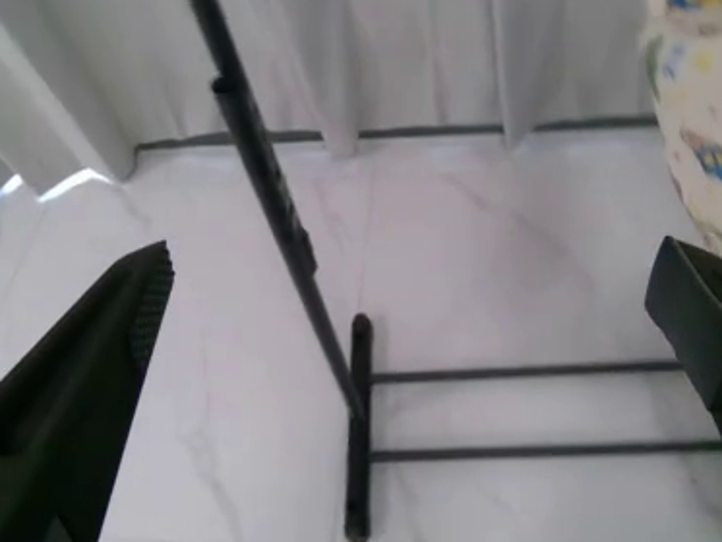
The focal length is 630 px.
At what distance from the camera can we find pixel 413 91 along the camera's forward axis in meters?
1.381

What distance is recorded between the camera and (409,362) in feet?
3.762

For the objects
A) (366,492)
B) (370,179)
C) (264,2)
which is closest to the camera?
(366,492)

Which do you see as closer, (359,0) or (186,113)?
(359,0)

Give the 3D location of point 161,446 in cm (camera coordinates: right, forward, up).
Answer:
(-36.0, 112.6, -31.8)

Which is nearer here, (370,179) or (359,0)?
(359,0)

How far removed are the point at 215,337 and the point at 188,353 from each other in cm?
6.0

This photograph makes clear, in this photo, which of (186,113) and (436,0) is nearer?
(436,0)

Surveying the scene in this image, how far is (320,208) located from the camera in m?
1.378

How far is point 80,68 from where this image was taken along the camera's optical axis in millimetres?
1335

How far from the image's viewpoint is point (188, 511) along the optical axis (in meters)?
1.053

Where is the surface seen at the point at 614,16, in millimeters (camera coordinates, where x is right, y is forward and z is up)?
(488, 1202, 489)

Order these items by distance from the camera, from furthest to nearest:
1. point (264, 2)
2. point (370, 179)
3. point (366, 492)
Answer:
1. point (370, 179)
2. point (264, 2)
3. point (366, 492)

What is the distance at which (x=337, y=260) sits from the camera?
1294 mm

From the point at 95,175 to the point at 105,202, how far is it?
0.301ft

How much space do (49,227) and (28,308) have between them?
218 mm

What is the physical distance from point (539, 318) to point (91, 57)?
1.072 m

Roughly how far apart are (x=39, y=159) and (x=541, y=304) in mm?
1160

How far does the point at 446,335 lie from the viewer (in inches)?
45.89

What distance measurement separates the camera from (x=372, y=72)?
4.422 ft

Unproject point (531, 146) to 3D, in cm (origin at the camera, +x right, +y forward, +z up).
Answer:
(37.7, 138.9, 27.6)

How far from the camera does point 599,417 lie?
1.042 meters

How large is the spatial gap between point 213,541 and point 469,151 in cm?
94.2
